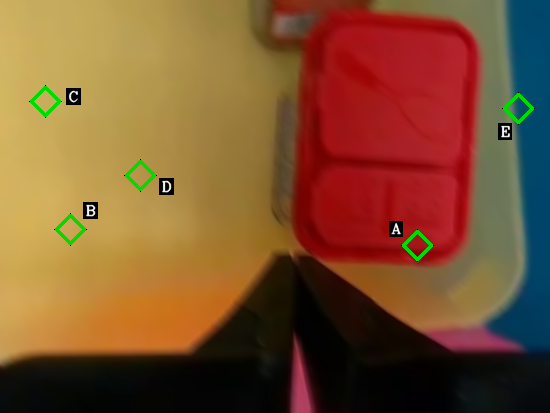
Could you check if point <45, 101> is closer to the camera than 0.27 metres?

yes

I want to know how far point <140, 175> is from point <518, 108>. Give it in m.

~0.181 metres

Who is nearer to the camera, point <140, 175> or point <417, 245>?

point <417, 245>

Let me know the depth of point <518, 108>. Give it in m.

~0.193 metres

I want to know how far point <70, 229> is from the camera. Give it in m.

~0.178 metres

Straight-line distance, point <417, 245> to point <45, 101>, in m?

~0.168 metres

